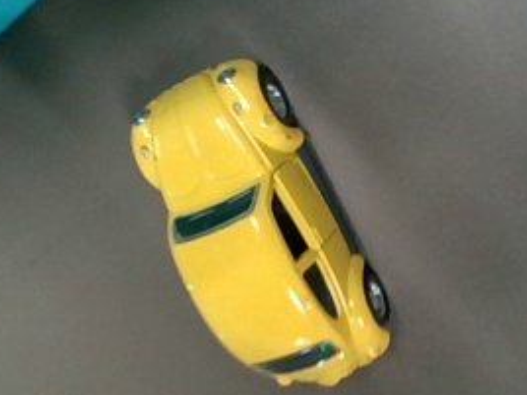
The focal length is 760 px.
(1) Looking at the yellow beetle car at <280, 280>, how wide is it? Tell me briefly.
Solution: The breadth of the yellow beetle car at <280, 280> is about 5.5 cm.
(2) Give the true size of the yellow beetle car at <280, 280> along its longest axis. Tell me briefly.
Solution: A ruler laid along the yellow beetle car at <280, 280> would read about 10.3 cm.
